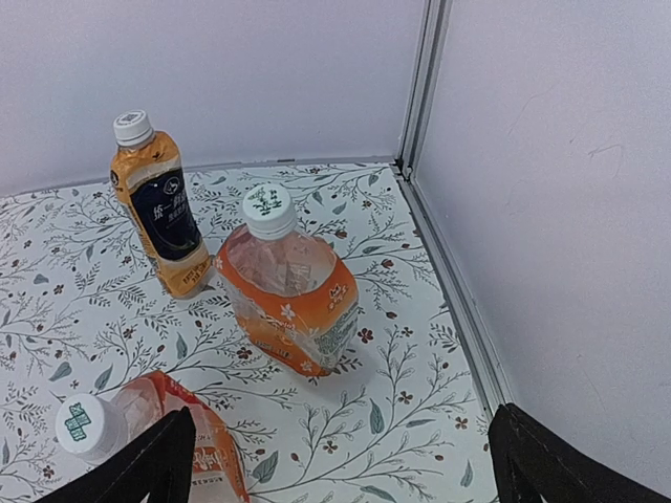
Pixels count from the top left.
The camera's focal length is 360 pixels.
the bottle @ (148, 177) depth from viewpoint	26.2 cm
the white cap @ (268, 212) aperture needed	2.8 cm
